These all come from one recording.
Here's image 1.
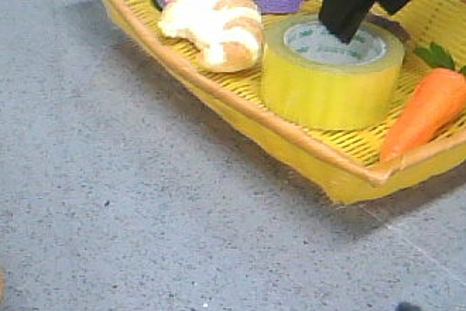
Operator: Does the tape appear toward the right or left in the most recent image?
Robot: right
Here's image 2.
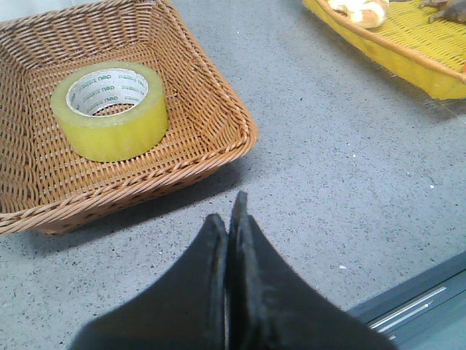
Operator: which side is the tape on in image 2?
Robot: left
